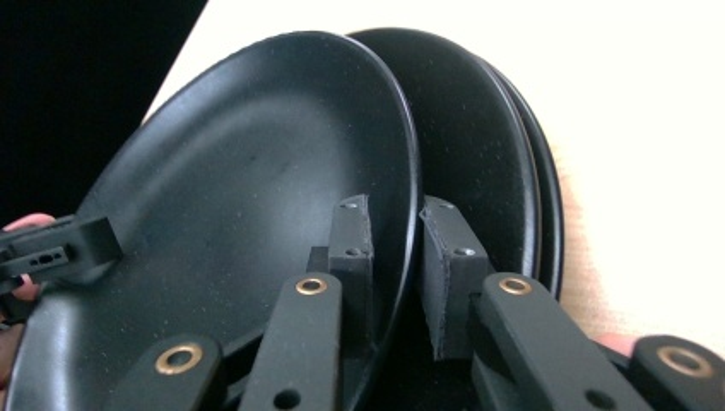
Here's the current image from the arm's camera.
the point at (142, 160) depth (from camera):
21 cm
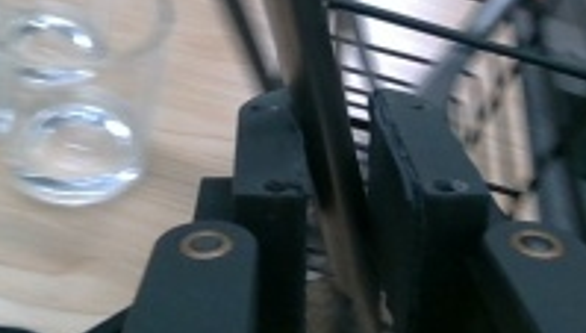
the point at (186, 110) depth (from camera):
34 cm
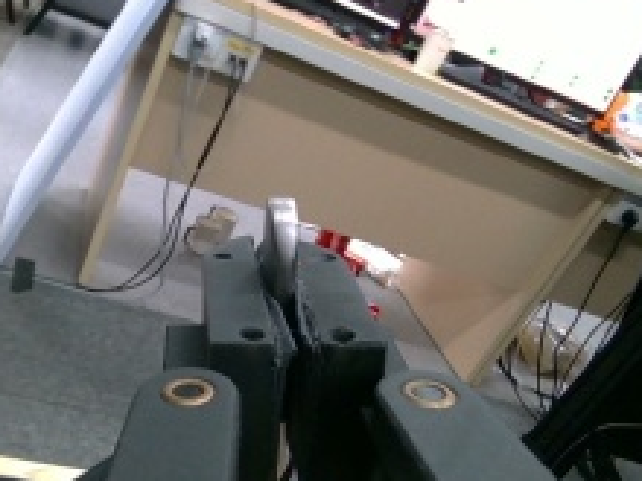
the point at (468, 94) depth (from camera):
156 cm
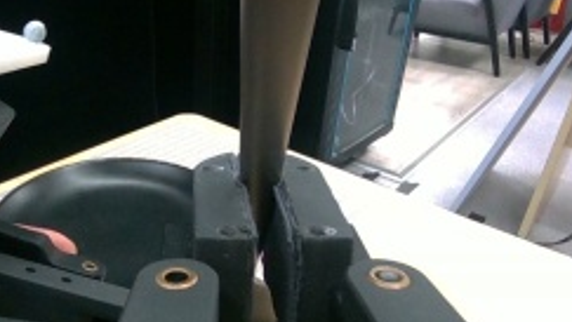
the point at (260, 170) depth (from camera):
9 cm
